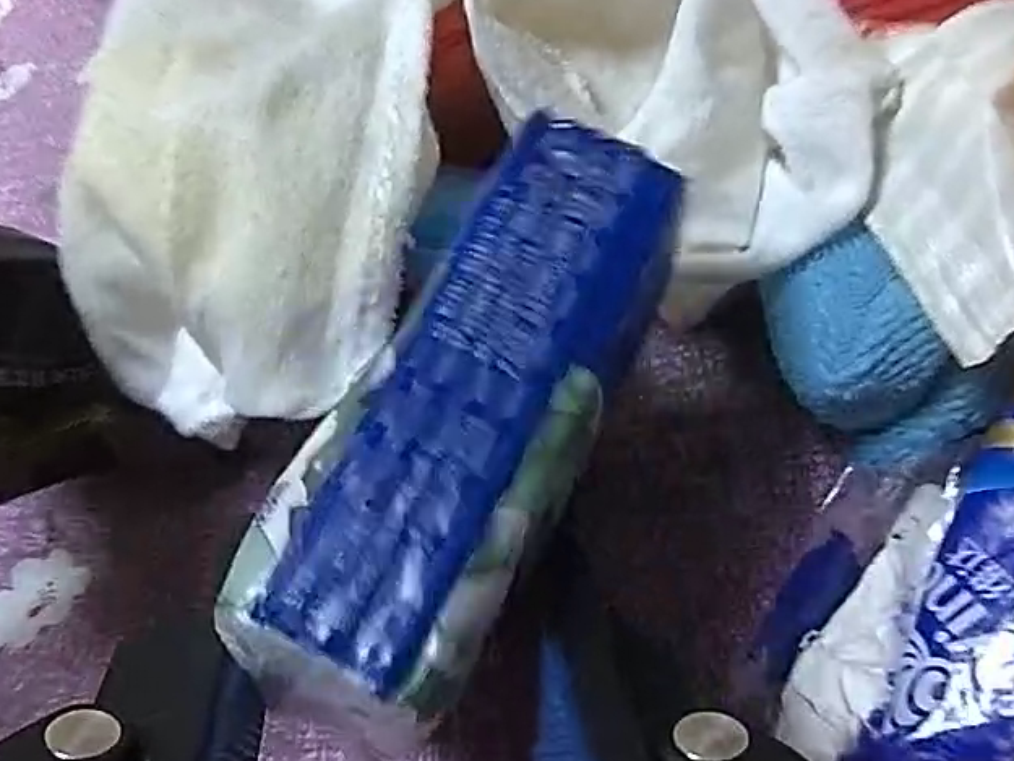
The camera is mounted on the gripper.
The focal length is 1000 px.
Q1. Direction in the image for moving the blue tissue pack at (476, 414) to the white towel at (268, 135)? Answer up or down.
A1. up

Q2. Which direction on screen, down or up, brings the blue yarn ball at (868, 348) to the white towel at (268, 135)?
A2. up

Q3. The blue tissue pack at (476, 414) stays where it is. Does the blue yarn ball at (868, 348) need to be moved left or right to reach it?
A3. left

Q4. Is the blue tissue pack at (476, 414) over 0.95 centimeters across? True or false?
A4. true

Q5. in this photo, which way does the blue yarn ball at (868, 348) have to slide to end up at the white towel at (268, 135): right or left?
A5. left

